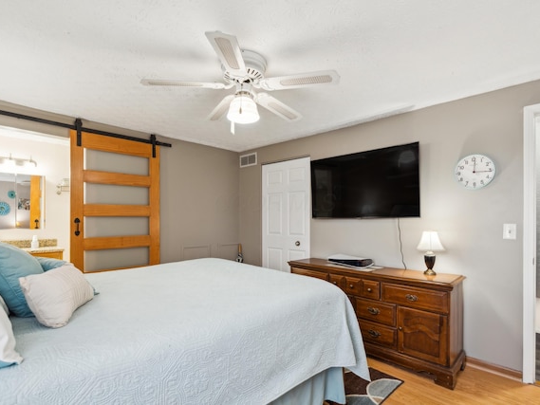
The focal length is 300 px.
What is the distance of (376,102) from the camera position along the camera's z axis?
2.91 m

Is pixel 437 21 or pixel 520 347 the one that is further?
pixel 520 347

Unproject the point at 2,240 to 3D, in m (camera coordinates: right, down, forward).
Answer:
(-3.67, 0.52, 4.12)

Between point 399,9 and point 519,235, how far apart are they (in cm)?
207

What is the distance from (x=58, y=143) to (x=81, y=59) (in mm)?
3076

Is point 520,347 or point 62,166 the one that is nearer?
point 520,347

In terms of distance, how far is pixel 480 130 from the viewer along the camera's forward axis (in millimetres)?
2640

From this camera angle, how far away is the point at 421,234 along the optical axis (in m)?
2.95

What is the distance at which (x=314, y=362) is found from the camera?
1.70 m

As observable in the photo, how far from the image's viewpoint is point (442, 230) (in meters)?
2.83

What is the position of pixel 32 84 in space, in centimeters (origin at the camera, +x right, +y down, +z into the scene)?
(-203, -101, 257)

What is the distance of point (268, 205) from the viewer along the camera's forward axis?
4603 mm

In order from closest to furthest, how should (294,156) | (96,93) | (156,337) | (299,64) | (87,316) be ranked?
(156,337), (87,316), (299,64), (96,93), (294,156)

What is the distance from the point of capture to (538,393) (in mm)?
2202

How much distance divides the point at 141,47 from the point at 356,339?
2.40 m

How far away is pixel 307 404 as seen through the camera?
1.74 meters

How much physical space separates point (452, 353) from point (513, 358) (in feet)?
1.81

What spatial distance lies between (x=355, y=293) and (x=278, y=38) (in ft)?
7.72

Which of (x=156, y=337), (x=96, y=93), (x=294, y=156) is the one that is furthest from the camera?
(x=294, y=156)

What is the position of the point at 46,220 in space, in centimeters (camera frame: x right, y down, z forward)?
(-333, 27, 447)

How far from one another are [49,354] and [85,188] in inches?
115

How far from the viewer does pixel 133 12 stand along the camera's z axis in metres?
1.65
